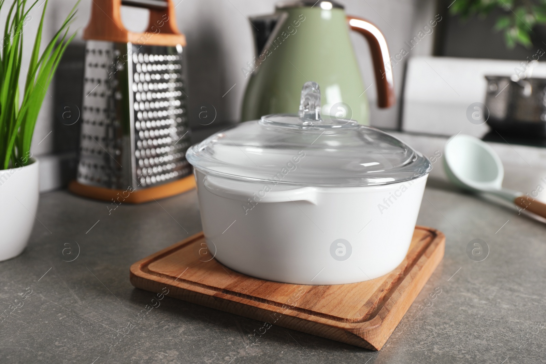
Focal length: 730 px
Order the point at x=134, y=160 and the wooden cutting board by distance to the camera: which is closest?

the wooden cutting board

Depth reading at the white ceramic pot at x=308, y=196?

0.602 meters

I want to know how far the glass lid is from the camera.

0.637 meters

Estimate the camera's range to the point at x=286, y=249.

0.626 meters

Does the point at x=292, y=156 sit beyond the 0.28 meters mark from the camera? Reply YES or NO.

YES

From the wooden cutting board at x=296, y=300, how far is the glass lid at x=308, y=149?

0.131 meters

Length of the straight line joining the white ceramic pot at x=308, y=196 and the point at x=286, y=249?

0.055 meters

